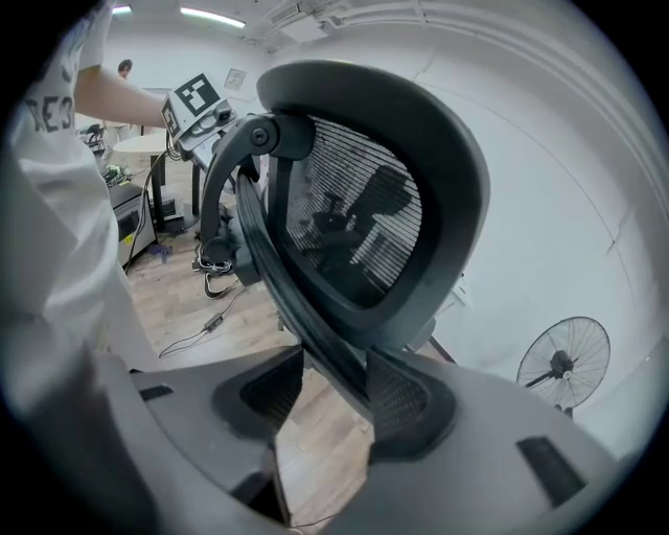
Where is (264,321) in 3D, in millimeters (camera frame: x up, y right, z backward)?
(-385, -493, -1012)

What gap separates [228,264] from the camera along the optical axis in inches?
42.24

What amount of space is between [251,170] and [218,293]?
105.8 cm

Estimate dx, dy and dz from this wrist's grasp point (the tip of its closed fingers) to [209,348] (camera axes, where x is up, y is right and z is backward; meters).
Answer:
(-0.431, -0.733, -0.608)

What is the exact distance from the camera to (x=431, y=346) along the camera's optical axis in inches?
61.06

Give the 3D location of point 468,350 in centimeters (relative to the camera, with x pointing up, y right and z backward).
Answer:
(-91.6, 144.9, -127.5)

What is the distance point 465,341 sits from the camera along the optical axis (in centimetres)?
129.2

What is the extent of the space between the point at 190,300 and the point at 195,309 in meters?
0.084

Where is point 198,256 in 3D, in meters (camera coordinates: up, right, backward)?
(0.078, -1.080, -1.003)

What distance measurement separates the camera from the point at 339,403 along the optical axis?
85.1cm

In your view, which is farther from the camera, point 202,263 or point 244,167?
point 202,263

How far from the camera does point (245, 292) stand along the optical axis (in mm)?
1081

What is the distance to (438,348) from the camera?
4.939ft

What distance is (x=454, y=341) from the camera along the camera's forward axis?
137.5 centimetres

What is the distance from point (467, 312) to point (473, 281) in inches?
12.99

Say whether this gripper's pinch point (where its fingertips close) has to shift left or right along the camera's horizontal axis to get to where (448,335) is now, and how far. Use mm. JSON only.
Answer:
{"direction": "right", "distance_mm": 1243}

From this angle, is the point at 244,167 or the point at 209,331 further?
the point at 209,331

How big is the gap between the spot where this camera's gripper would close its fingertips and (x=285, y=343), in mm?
1048

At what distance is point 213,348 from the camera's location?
728 millimetres

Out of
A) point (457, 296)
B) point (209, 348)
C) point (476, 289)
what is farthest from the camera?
point (476, 289)

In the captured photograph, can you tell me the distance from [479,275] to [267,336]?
182.2cm

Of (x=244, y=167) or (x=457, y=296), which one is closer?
(x=244, y=167)

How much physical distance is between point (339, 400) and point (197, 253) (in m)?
1.540

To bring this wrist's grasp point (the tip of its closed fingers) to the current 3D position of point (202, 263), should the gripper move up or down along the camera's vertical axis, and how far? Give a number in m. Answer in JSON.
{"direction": "up", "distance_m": 0.072}

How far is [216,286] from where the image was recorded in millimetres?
987

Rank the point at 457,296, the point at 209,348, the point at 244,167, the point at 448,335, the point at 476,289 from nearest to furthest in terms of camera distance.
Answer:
the point at 244,167 < the point at 209,348 < the point at 457,296 < the point at 476,289 < the point at 448,335

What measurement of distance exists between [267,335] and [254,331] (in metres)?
0.088
